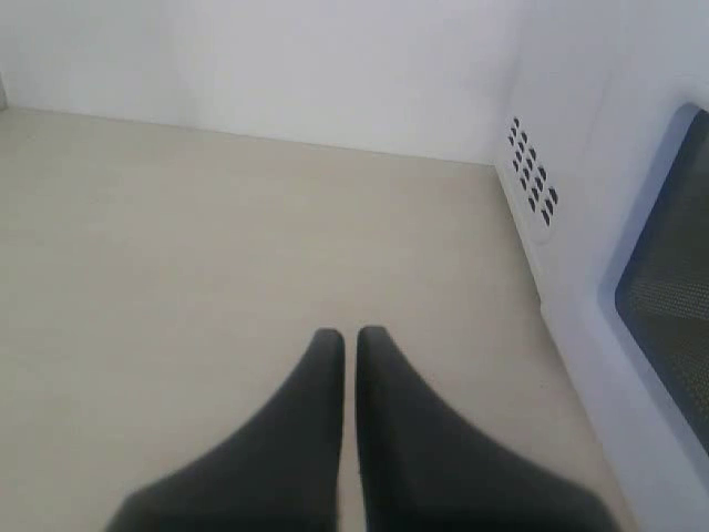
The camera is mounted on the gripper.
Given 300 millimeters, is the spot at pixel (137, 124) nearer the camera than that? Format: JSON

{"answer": false}

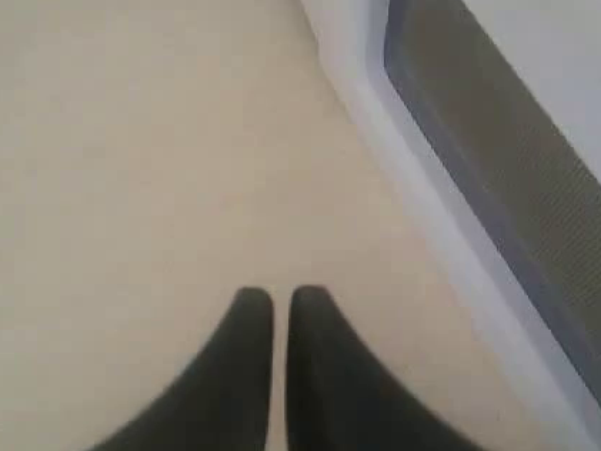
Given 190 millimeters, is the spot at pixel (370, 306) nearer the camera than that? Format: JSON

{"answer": false}

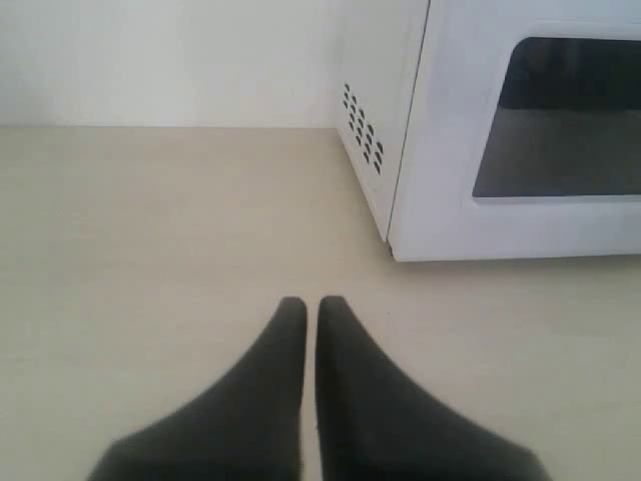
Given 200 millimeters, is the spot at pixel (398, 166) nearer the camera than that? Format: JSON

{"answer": false}

